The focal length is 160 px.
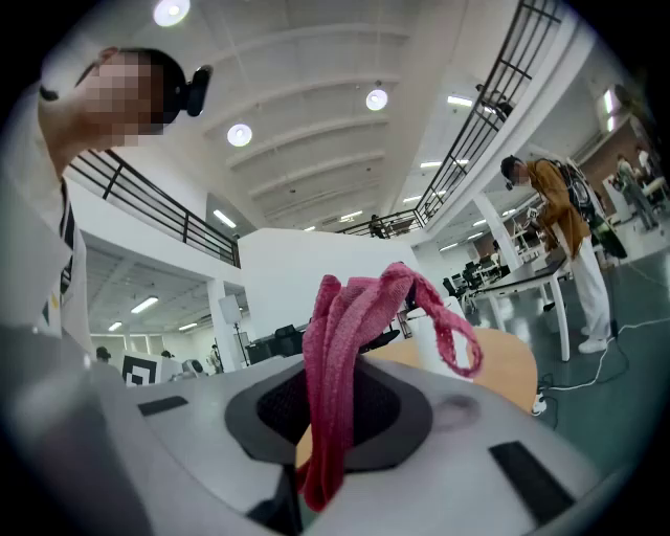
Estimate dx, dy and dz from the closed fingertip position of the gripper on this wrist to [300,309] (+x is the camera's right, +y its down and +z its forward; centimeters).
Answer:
(-68.3, 74.8, 325.9)

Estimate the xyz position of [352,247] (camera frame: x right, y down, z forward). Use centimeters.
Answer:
(47.3, -60.4, 378.4)

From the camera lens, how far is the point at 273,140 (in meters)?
3.90

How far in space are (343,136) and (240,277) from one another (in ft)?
18.20

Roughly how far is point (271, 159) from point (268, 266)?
3811 millimetres

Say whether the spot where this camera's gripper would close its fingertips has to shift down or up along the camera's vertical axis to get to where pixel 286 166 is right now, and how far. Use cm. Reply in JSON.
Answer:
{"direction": "up", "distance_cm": 385.4}

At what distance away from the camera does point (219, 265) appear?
9.621 feet

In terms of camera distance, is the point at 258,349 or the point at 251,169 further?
the point at 251,169

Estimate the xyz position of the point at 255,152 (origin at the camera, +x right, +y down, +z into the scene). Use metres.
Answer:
(-2.376, -3.733, 3.938)

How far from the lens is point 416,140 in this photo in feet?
12.89

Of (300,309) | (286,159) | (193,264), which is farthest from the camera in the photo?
(286,159)

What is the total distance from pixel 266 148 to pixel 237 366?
18.917 ft

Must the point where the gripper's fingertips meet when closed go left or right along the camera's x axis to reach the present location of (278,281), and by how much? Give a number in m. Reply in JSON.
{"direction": "left", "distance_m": 1.230}

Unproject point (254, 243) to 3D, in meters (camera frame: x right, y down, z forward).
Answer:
(-2.018, -0.759, 3.842)

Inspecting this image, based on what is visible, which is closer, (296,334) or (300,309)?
(296,334)

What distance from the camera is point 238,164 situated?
13.746ft

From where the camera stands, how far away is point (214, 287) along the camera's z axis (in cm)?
270.7

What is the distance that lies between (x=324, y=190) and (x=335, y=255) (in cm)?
427.5

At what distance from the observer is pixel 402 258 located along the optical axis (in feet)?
12.37

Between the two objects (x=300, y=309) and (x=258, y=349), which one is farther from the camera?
(x=300, y=309)

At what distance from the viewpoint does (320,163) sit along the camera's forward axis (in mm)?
5265

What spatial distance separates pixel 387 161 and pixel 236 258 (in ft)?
21.82

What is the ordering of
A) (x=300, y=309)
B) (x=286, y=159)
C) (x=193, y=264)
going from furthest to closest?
(x=286, y=159)
(x=300, y=309)
(x=193, y=264)

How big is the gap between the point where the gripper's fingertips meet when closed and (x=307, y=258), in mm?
3648

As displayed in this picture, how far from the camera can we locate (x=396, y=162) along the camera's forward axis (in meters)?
5.26

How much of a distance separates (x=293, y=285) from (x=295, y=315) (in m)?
0.68

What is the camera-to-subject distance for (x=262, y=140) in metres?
3.82
